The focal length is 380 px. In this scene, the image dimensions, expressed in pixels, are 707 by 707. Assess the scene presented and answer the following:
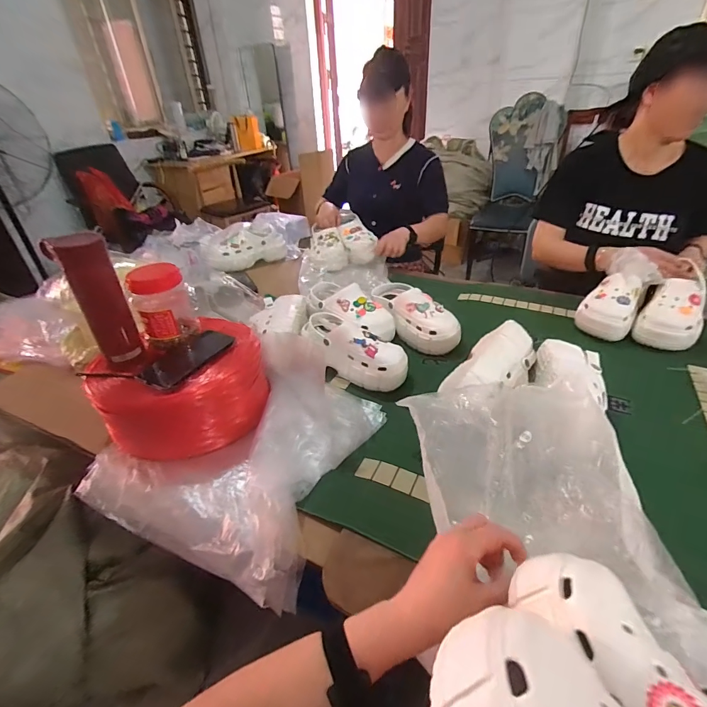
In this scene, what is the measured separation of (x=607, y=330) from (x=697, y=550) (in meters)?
0.53

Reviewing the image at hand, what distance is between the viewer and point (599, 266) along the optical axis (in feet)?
3.35

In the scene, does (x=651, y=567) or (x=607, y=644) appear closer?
(x=607, y=644)

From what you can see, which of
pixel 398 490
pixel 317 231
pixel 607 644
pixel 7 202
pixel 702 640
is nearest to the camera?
pixel 607 644

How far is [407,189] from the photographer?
1.49m

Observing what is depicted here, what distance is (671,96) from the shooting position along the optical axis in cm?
96.5

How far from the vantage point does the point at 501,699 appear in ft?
0.67

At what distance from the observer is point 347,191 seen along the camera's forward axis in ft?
5.21

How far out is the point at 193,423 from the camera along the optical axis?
643 millimetres

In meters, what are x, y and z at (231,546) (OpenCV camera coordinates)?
(-0.166, 0.262, 0.517)

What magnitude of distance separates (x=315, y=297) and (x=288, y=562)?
63.7 cm

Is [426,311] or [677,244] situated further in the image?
[677,244]

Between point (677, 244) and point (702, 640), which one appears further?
point (677, 244)

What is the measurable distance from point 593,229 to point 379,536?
3.729ft

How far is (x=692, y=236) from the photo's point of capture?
42.90 inches

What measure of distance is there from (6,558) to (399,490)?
2.843 ft

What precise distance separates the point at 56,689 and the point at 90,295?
92.0 centimetres

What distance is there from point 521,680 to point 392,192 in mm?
1520

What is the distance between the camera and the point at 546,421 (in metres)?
0.52

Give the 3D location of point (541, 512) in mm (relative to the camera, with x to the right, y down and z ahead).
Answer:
(214, 181, 432)

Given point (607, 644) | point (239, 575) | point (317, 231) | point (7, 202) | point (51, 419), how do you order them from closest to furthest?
1. point (607, 644)
2. point (239, 575)
3. point (51, 419)
4. point (317, 231)
5. point (7, 202)

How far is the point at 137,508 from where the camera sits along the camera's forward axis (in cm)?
58.4

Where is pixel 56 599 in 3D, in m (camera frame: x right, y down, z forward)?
(-0.659, 0.546, 0.843)
